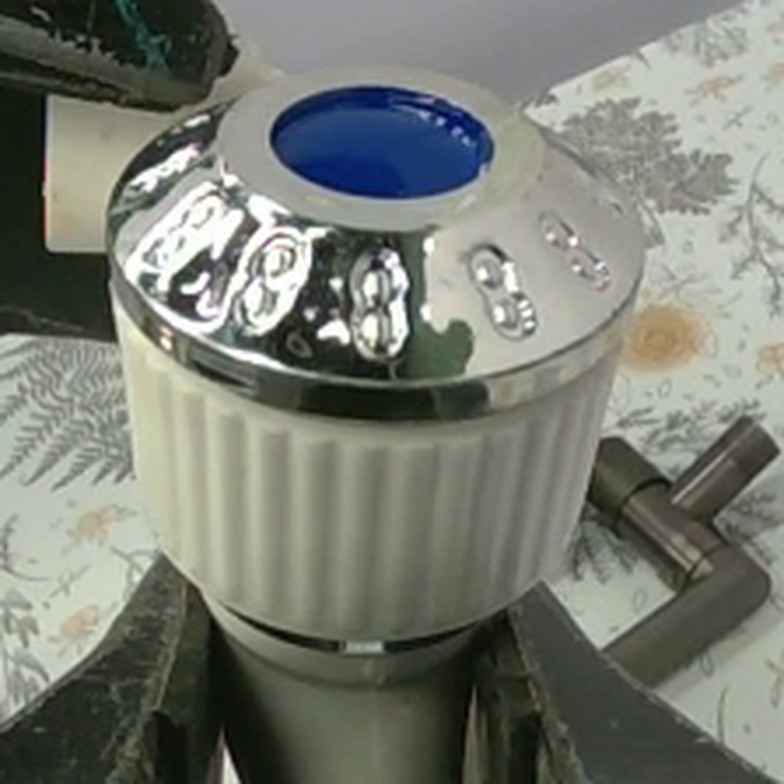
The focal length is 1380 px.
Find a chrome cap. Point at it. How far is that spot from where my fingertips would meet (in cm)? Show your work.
Where the fingertips would meet: at (352, 573), depth ≈ 14.9 cm
Chrome cap: at (453, 299), depth ≈ 8.7 cm
Forward = object depth - fingertip depth = 8.7 - 14.9 = -6.2 cm
Right of the fingertips ≈ 0.7 cm
Down from the fingertips ≈ -2.5 cm
Distance = √(forward² + right² + down²) = √((-6.2)² + 0.7² + (-2.5)²) = 6.7 cm
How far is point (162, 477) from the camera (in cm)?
9.8
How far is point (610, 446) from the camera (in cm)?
51.2
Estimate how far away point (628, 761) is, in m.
0.087
